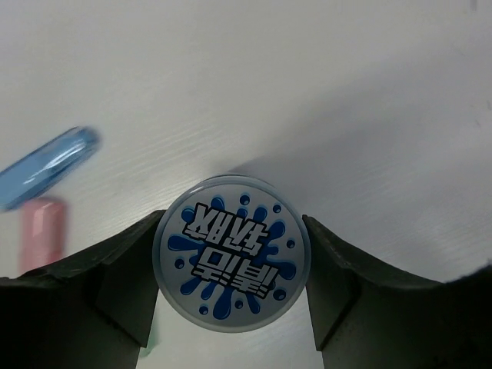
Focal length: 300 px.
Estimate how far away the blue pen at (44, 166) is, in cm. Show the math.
Real size ~ 2.5 cm
Edge pixels: (35, 151), (55, 183)
Apparent size = sqrt((55 - 35)**2 + (183 - 151)**2) = 38 px
Distance = focal length * real size / apparent size = 300 * 2.5 / 38 = 19.7 cm
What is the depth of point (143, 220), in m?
0.130
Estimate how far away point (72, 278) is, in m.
0.069
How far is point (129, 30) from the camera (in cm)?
20.8
